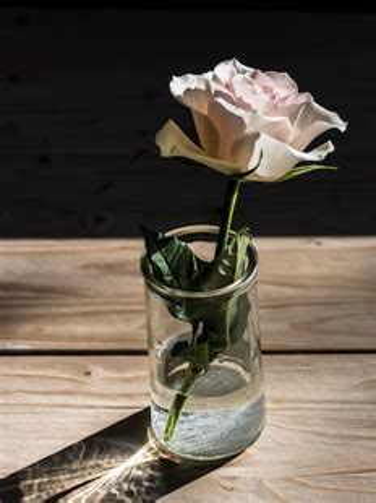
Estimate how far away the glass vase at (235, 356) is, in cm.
111.2
